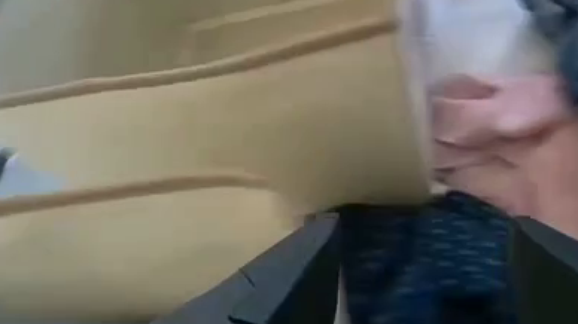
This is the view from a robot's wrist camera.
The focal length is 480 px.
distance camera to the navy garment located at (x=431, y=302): 243 mm.
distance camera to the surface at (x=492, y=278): 267 mm.
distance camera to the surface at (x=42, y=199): 258 mm.
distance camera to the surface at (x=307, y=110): 295 mm.
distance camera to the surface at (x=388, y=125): 302 mm.
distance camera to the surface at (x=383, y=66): 261 mm.
